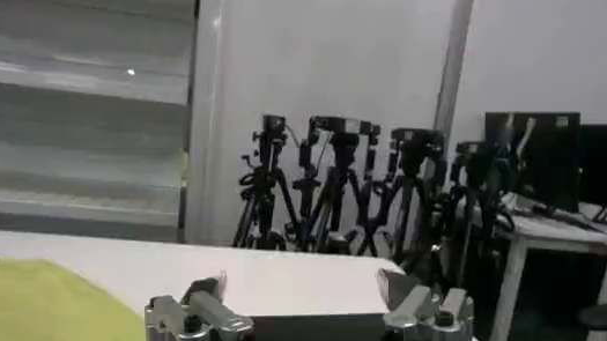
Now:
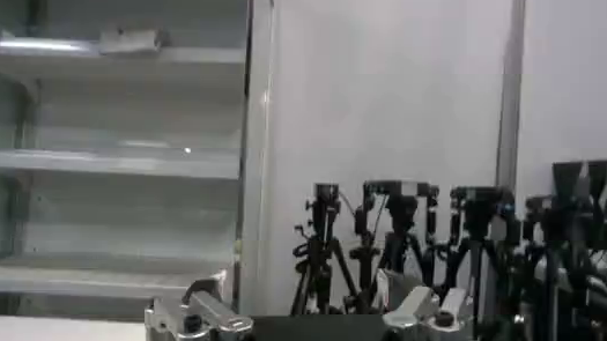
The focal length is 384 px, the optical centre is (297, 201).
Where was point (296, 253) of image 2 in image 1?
[242, 182]
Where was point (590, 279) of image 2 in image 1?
[497, 216]
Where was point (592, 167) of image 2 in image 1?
[516, 118]
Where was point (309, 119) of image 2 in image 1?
[260, 48]
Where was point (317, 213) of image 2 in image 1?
[263, 144]
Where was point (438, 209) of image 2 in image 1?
[378, 148]
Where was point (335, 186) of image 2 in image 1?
[282, 119]
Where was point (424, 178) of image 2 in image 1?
[367, 117]
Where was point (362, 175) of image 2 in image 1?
[309, 109]
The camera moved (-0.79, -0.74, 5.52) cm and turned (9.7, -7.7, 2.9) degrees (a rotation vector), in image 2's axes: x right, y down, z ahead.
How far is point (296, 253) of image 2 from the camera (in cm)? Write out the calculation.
In image 1: (242, 182)
Lens distortion: small
Without the rotation = (242, 182) rotated by (-9.7, 7.7, -2.9) degrees = (295, 249)
Parallax in y = 249 - 253 = -4 px, too small to triangulate
Estimated depth ~ 138.6 cm
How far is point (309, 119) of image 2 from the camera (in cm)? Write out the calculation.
In image 1: (260, 48)
Lens distortion: small
Without the rotation = (260, 48) rotated by (-9.7, 7.7, -2.9) degrees = (307, 120)
Parallax in x = 307 - 309 = -2 px, too small to triangulate
Estimated depth ~ 167.1 cm
